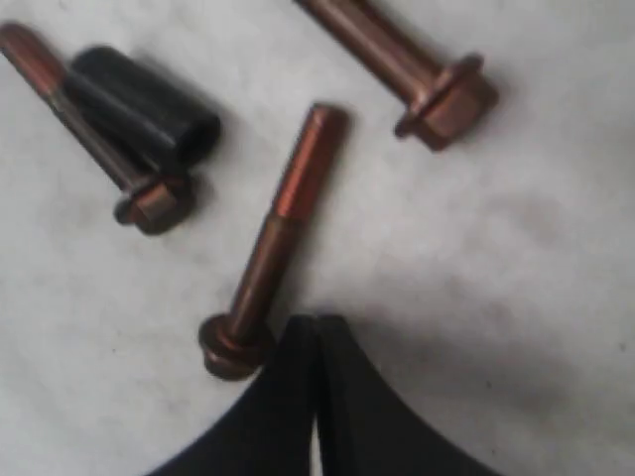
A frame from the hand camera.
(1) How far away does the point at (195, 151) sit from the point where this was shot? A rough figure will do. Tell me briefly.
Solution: Around 11 centimeters.
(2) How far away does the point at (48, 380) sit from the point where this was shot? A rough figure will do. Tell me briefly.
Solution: Around 18 centimeters.
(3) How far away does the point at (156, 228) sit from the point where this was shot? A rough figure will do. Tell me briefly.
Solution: Around 12 centimeters.
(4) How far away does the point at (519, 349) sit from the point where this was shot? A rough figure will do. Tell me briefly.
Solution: Around 11 centimeters.
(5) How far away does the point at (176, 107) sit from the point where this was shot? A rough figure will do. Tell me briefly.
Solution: Around 11 centimeters.
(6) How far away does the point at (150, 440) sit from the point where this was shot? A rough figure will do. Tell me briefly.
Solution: Around 17 centimeters.
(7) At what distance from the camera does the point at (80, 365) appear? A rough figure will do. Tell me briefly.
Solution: About 17 centimeters from the camera.
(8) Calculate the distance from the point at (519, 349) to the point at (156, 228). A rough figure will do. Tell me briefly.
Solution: Around 9 centimeters.
